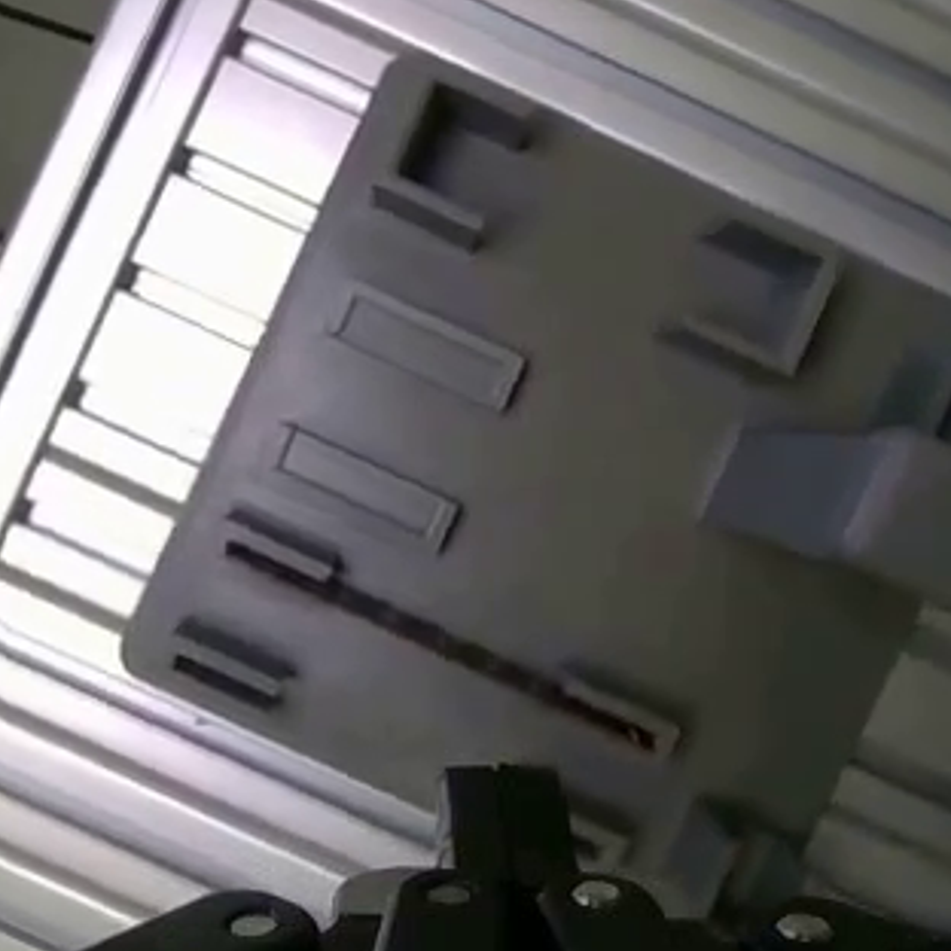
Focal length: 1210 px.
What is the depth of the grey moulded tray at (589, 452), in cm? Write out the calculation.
Actual size ≈ 21.5 cm
Opposite edges: (256, 353), (898, 651)
Size in the image = √((898 − 256)² + (651 − 353)²) = 708 px
Distance from the camera = focal length × actual size / size in the image = 1210 × 21.5 / 708 = 36.7 cm
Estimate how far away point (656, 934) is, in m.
0.108
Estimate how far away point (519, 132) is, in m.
0.341
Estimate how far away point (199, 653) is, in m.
0.341
